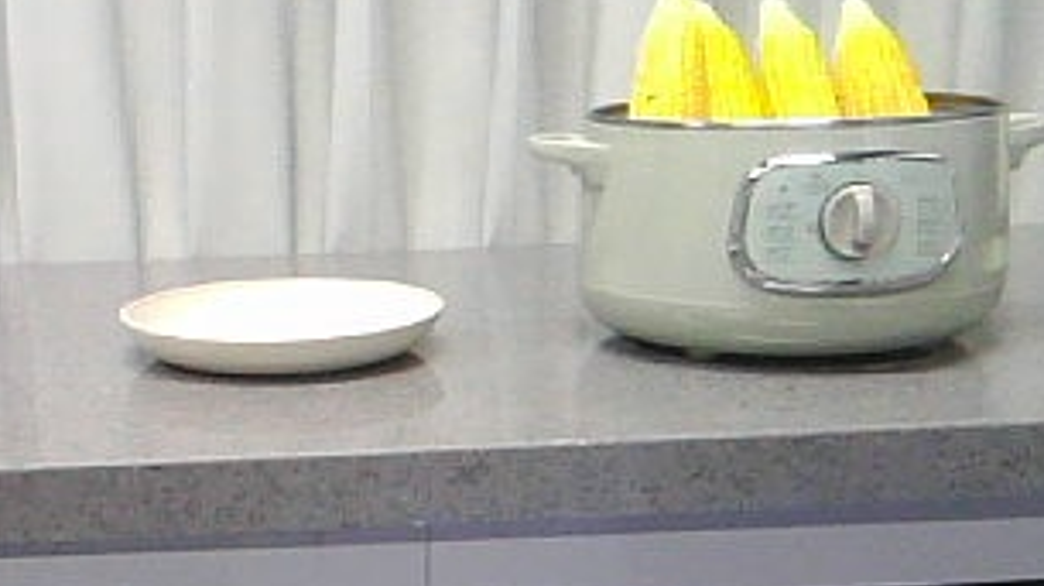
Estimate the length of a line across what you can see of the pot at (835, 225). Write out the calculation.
True size: about 22.7 cm
Endpoints: (584, 236), (1004, 219)
Size in pixels = sqrt((1004 - 584)^2 + (236 - 219)^2) = 420 px
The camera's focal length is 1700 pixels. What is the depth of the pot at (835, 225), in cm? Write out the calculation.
Depth = focal length * true size / size in pixels = 1700 * 22.7 / 420 = 91.9 cm
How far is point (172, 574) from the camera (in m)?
0.822
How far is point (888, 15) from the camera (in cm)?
139.9
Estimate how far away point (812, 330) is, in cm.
91.9
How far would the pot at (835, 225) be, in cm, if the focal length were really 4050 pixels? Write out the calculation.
Depth = focal length * true size / size in pixels = 4050 * 22.7 / 420 = 218.9 cm
